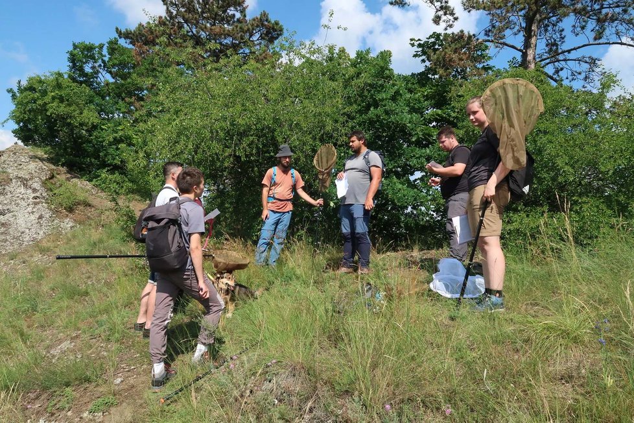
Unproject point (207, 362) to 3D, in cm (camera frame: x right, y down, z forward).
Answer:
(-87, 121, 319)

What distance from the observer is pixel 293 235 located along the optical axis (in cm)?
726

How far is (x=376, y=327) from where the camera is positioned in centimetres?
289

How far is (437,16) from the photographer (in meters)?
12.1

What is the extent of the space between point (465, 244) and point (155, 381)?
3.34 metres

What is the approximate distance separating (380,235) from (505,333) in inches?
193

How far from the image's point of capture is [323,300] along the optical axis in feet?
11.9

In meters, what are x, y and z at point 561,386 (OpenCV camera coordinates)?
(1.46, 1.05, 2.39)

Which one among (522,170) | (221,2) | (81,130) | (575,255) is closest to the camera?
(522,170)

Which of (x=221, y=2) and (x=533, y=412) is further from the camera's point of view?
(x=221, y=2)

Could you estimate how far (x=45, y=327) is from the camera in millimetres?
5391

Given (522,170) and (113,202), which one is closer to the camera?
(522,170)

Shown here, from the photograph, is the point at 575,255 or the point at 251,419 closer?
the point at 251,419

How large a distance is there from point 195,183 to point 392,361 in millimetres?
2145

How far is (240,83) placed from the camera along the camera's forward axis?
6633 millimetres

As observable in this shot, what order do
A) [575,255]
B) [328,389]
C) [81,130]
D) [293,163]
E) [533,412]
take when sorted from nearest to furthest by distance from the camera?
[533,412]
[328,389]
[575,255]
[293,163]
[81,130]

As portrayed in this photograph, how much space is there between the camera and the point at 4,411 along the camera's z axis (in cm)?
324

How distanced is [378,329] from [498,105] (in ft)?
6.76

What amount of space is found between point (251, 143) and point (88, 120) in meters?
11.1

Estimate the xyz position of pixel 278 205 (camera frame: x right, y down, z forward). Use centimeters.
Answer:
(-55, -9, 572)

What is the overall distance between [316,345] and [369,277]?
163 cm

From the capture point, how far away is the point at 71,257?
145 inches

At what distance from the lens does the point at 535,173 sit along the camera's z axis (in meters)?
5.46
